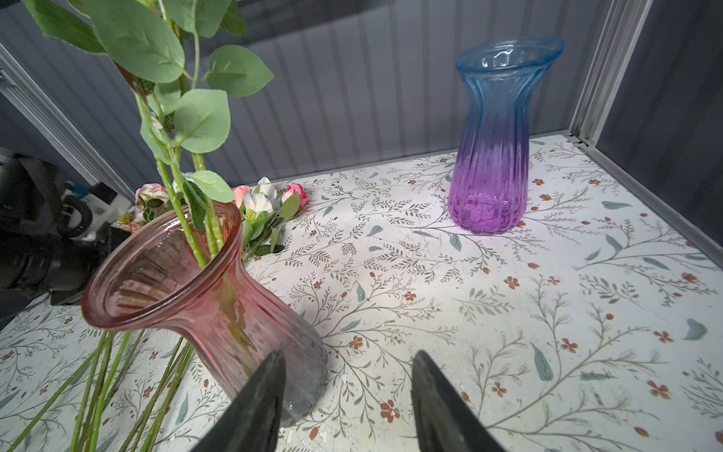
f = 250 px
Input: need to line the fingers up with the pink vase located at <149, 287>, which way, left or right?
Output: left
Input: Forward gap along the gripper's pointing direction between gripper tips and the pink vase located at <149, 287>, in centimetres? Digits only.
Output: 8.2
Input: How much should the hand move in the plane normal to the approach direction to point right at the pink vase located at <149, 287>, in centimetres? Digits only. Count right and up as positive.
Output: -14.1, -3.5
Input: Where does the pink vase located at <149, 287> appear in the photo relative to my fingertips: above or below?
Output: above
